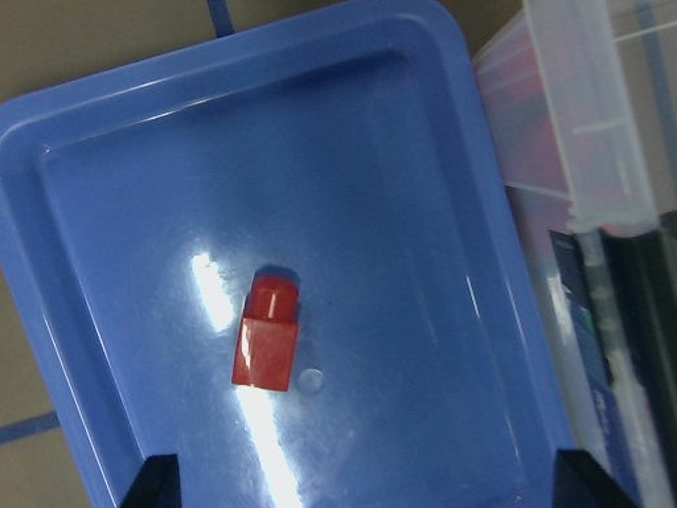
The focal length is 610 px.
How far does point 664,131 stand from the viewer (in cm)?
36.9

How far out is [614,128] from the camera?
180mm

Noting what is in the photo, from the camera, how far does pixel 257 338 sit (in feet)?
1.053

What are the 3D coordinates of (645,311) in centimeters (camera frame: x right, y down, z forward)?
(9.1, 1.7, 18.5)

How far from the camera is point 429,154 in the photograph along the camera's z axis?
352mm

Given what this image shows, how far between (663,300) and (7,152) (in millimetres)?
294

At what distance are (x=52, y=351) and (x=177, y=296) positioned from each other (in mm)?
70

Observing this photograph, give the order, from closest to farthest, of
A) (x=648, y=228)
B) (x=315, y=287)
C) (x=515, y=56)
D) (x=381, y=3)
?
(x=648, y=228) < (x=515, y=56) < (x=381, y=3) < (x=315, y=287)

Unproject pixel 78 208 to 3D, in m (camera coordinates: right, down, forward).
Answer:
(-0.142, -0.025, 0.330)

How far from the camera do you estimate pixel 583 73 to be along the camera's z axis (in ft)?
0.587

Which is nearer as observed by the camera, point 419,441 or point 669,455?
point 669,455

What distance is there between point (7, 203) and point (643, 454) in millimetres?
296

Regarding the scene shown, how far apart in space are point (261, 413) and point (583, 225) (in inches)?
8.88

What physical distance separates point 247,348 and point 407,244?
110mm

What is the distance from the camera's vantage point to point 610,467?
236mm

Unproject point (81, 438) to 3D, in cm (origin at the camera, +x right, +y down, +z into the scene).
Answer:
(-13.3, 9.5, 31.3)

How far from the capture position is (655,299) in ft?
0.604

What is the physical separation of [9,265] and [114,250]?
0.175ft

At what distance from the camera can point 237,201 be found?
0.341 meters

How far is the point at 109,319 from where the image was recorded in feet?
1.110

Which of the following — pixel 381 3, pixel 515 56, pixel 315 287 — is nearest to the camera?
pixel 515 56

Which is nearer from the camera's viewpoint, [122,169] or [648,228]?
[648,228]
